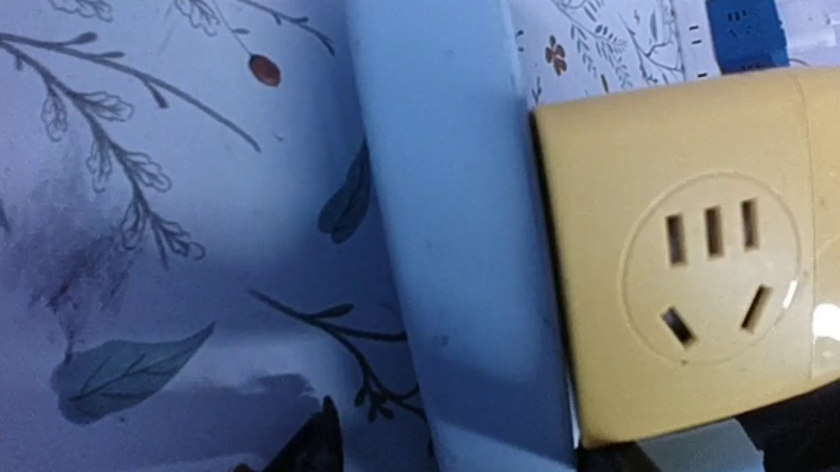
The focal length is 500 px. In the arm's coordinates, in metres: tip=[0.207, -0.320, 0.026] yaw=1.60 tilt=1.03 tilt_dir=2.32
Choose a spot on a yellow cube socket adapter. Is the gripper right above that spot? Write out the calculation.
Yellow cube socket adapter: at (712, 204)
Spot straight below the gripper: (460, 437)
Error right in the image ≈ -0.004 m
Error up in the image ≈ 0.044 m
Image right, in the arm's axes = (cos(yaw), sin(yaw)) = (cos(1.60), sin(1.60)) = (-0.029, 1.000)
Image up, in the arm's axes = (-sin(yaw), cos(yaw)) = (-1.000, -0.029)
Move = error right × image right + error up × image up = -0.004 × (-0.029, 1.000) + 0.044 × (-1.000, -0.029) = (-0.044, -0.005) m
Target = tip + move = (0.207, -0.320) + (-0.044, -0.005) = (0.163, -0.325) m
Length of the move = √((-0.044)² + (-0.005)²) = 0.044 m
Lined up (within 0.02 m)? 0.044 ≥ 0.02, so no
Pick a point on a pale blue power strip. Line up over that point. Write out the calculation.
Pale blue power strip: at (430, 37)
Spot straight below the gripper: (460, 437)
Error right in the image ≈ -0.027 m
Error up in the image ≈ 0.071 m
Image right, in the arm's axes = (cos(yaw), sin(yaw)) = (cos(1.60), sin(1.60)) = (-0.029, 1.000)
Image up, in the arm's axes = (-sin(yaw), cos(yaw)) = (-1.000, -0.029)
Move = error right × image right + error up × image up = -0.027 × (-0.029, 1.000) + 0.071 × (-1.000, -0.029) = (-0.070, -0.029) m
Target = tip + move = (0.207, -0.320) + (-0.070, -0.029) = (0.137, -0.349) m
Length of the move = √((-0.070)² + (-0.029)²) = 0.076 m
Lined up before moving (within 0.02 m)? 0.076 ≥ 0.02, so no
